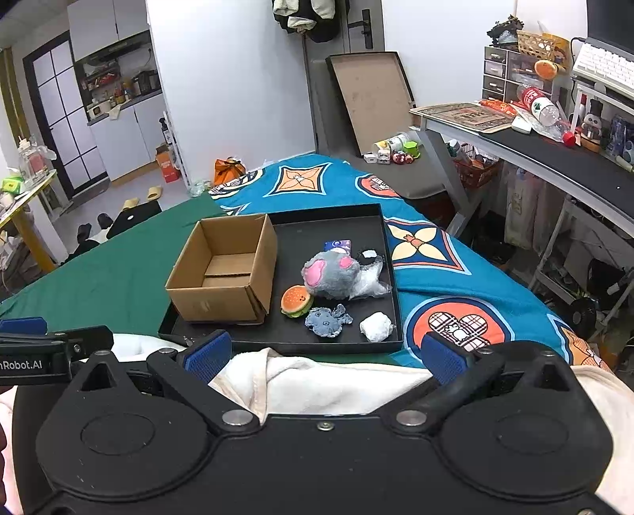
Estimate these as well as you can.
If the black tray seen at (x=285, y=345) had to go to where the white wad seen at (x=377, y=326) is, what would the move be in the camera's left/right, up/down and forward/back directions?
a) right 128mm / up 26mm / forward 7mm
b) right 128mm / down 26mm / forward 7mm
c) left 128mm / down 26mm / forward 7mm
d) left 128mm / up 26mm / forward 7mm
a)

Does the burger plush measure under 80mm across?
a) No
b) Yes
b)

Which way along the image's horizontal axis does the empty cardboard box seen at (x=224, y=269) need to go to meet the white wad? Select left or right.
a) right
b) left
a)

If the empty cardboard box seen at (x=224, y=269) stays put, which way does the blue fabric toy go to reach it, right or left?
a) left
b) right
a)

width of the white wad less than 30mm?
a) No
b) Yes
a)

